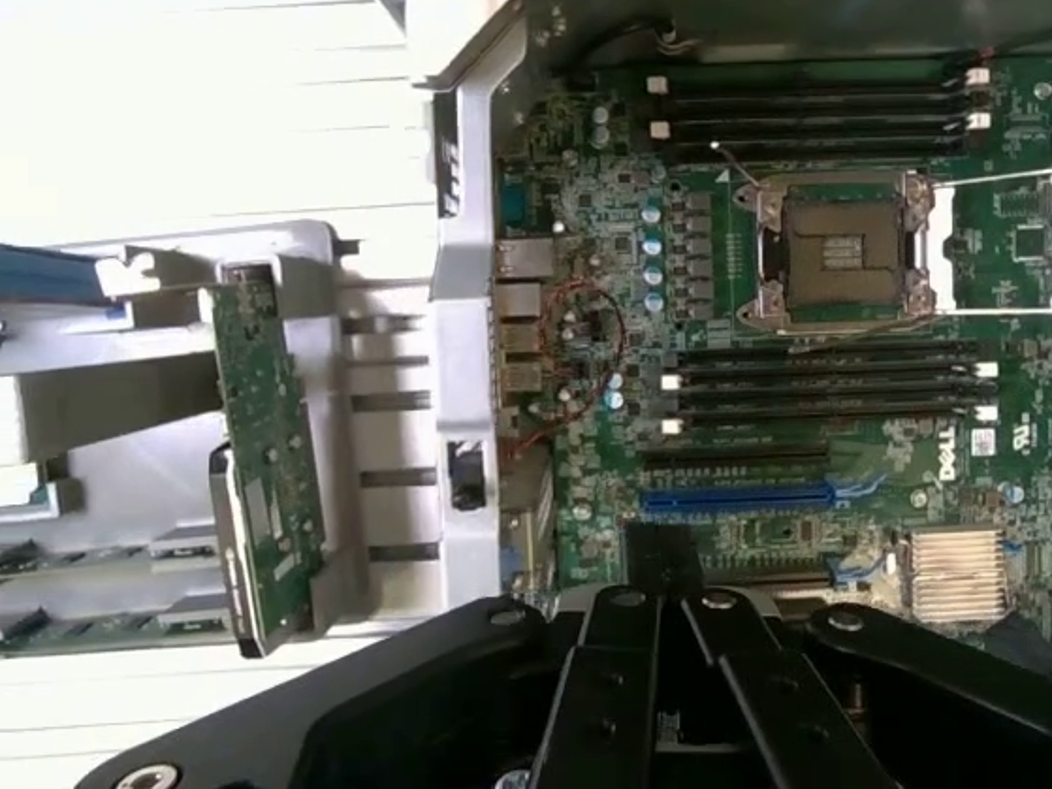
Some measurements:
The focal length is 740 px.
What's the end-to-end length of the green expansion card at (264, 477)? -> Looks like 16.4 cm.
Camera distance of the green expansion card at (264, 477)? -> About 31.8 cm.
